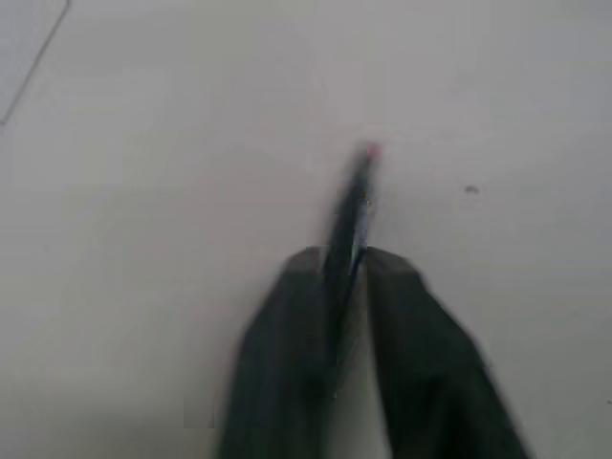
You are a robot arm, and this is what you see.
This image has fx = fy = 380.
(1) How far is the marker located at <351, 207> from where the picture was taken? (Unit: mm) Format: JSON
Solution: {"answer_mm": 106}
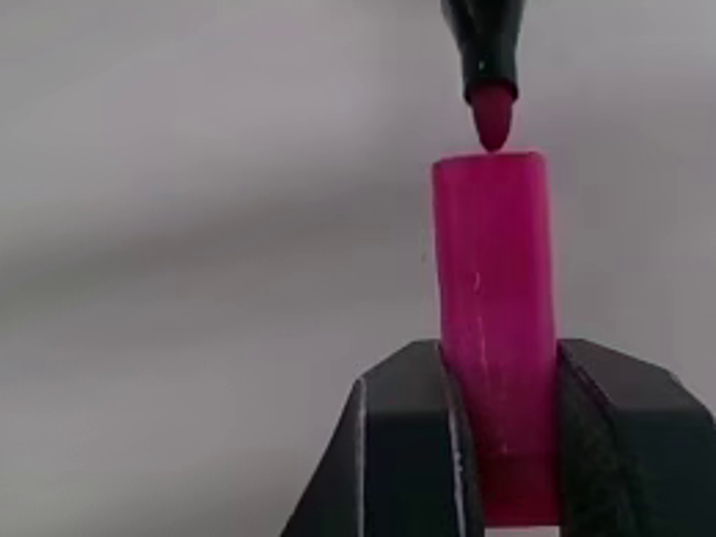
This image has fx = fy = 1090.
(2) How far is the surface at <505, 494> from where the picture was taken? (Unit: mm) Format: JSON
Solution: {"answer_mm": 92}
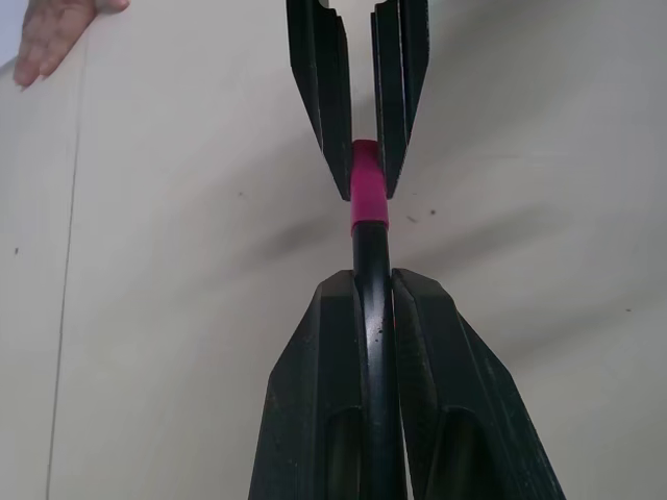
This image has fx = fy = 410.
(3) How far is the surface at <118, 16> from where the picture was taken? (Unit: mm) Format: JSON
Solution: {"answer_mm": 434}
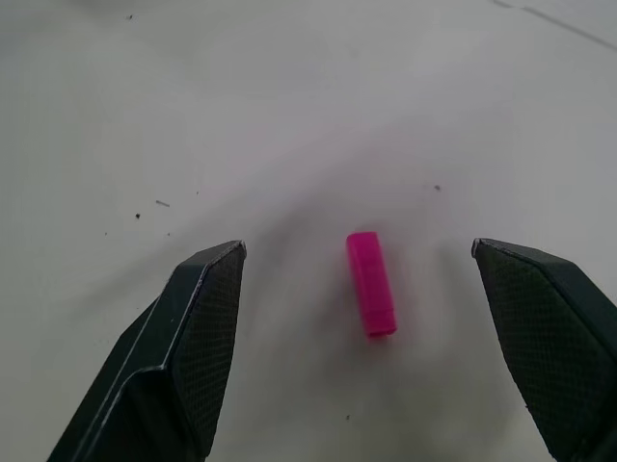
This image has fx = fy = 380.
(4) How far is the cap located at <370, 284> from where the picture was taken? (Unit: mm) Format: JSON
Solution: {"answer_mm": 117}
